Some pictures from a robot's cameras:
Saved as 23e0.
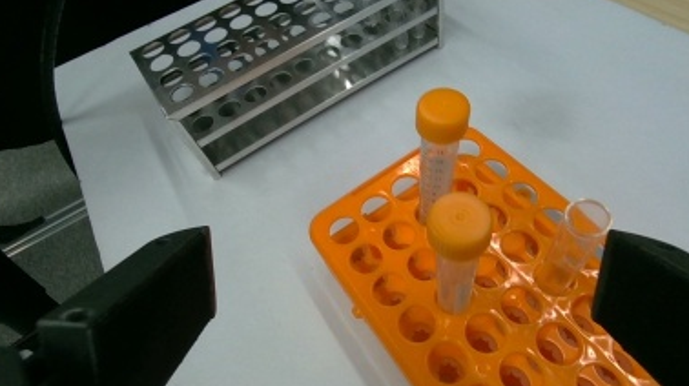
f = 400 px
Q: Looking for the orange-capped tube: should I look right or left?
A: right
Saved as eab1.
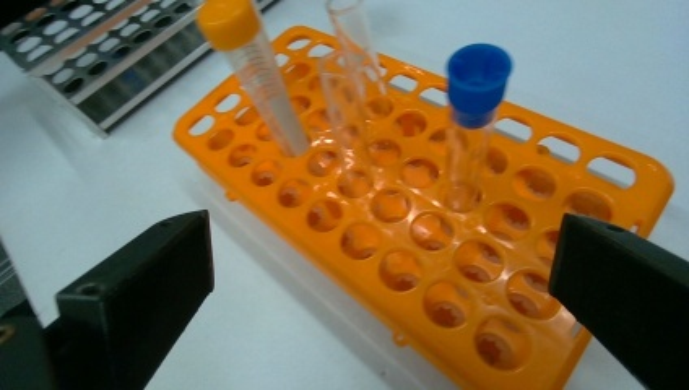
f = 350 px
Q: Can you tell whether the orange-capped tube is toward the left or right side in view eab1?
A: left
